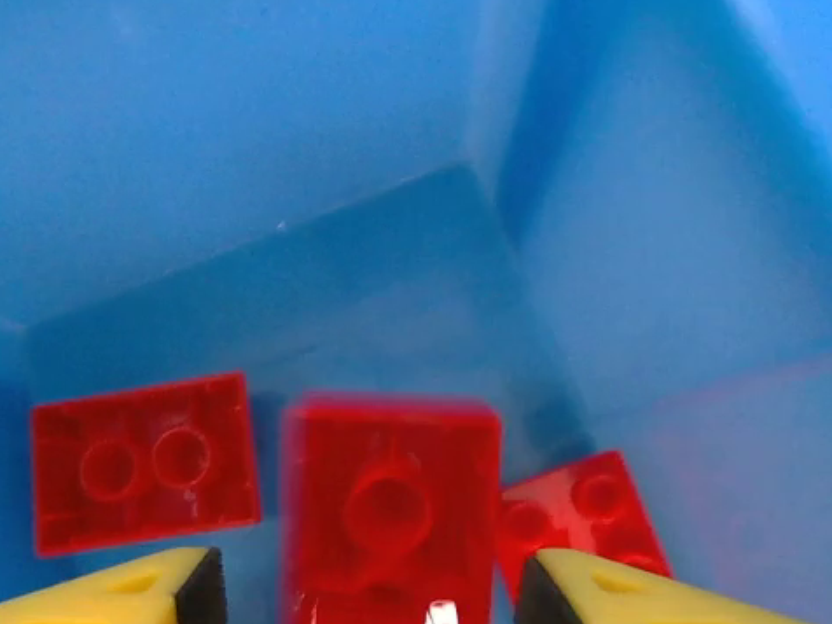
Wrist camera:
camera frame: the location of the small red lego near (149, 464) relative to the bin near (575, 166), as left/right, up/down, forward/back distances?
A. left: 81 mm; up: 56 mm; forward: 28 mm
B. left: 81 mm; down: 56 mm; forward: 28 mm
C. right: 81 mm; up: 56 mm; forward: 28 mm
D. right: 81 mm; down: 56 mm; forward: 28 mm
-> B
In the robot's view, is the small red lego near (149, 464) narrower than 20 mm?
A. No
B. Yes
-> A
